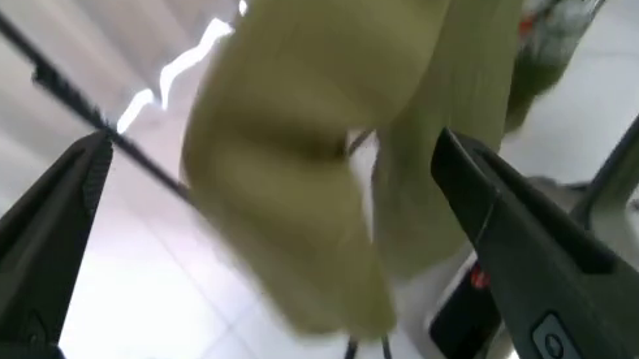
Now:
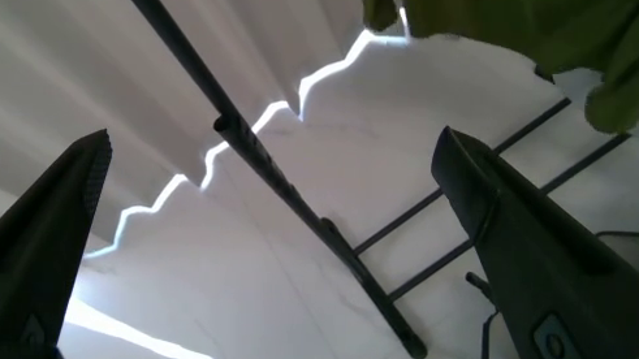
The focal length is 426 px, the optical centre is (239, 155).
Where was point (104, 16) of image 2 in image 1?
out of view
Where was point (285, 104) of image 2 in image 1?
[150, 94]
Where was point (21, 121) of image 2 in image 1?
out of view
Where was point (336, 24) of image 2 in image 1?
[185, 16]
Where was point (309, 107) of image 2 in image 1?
[172, 99]
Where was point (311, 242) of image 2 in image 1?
[184, 212]
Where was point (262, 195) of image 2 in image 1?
[136, 180]
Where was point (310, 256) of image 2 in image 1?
[184, 225]
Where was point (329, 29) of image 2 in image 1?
[180, 21]
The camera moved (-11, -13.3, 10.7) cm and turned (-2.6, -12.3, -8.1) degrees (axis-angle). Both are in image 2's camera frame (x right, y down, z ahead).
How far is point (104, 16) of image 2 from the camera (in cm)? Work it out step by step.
In image 1: out of view, so can't triangulate
Estimated depth ~ 103.8 cm
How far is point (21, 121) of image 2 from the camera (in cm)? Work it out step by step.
In image 1: out of view, so can't triangulate
Estimated depth ~ 111.7 cm
